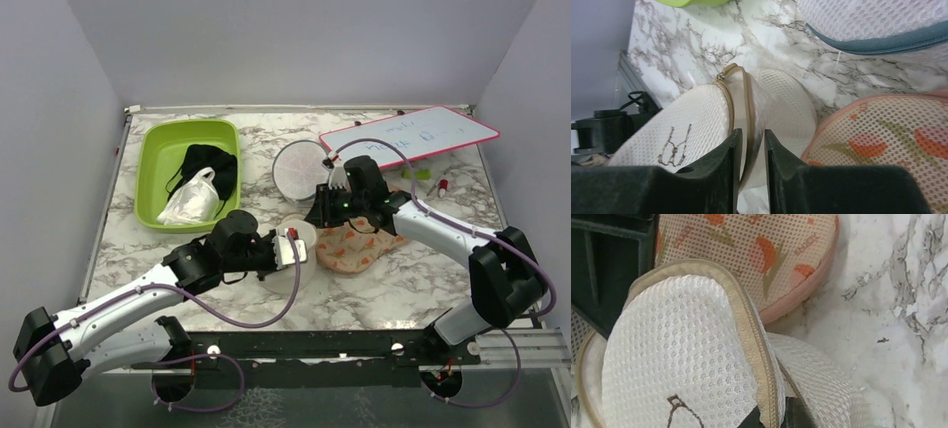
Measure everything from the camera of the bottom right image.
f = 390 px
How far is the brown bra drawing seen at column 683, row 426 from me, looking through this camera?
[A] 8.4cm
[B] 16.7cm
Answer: [B]
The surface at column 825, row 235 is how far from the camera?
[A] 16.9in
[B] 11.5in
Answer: [B]
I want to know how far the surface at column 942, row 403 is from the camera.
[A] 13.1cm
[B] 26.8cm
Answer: [B]
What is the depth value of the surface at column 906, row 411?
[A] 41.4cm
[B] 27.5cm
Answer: [B]
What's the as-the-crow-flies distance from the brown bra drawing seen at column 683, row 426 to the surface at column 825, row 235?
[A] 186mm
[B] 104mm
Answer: [A]
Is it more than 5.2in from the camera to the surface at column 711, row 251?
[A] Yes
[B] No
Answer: [A]
